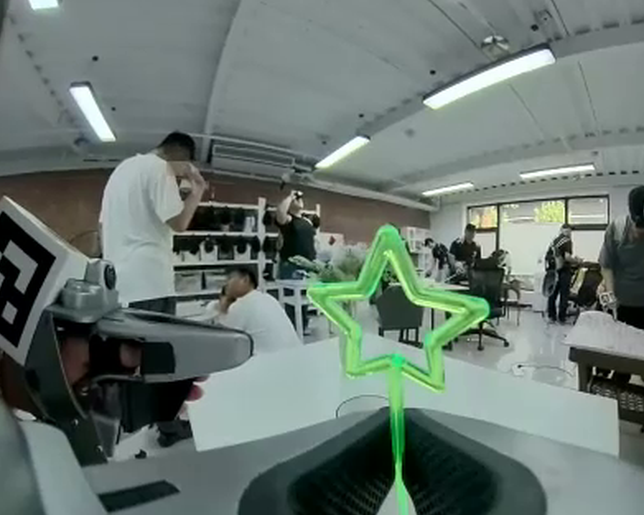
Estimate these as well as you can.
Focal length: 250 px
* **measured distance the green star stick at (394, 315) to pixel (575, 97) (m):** 3.73
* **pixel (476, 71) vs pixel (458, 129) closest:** pixel (476, 71)
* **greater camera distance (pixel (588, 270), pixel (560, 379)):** pixel (588, 270)
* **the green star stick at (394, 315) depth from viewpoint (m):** 2.36
